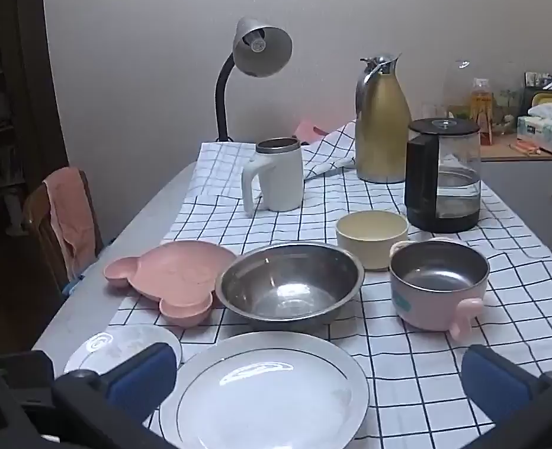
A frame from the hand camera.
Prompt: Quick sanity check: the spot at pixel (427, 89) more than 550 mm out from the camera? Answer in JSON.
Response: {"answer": true}

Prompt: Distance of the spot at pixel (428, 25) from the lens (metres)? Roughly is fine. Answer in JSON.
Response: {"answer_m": 1.22}

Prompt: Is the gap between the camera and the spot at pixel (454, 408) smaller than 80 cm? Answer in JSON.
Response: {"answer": true}

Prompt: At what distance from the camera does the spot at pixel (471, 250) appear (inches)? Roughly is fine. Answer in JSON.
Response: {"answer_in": 21}

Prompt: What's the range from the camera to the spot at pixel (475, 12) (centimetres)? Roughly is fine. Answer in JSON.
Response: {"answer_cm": 118}

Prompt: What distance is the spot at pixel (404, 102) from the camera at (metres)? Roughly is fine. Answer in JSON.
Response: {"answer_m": 0.95}

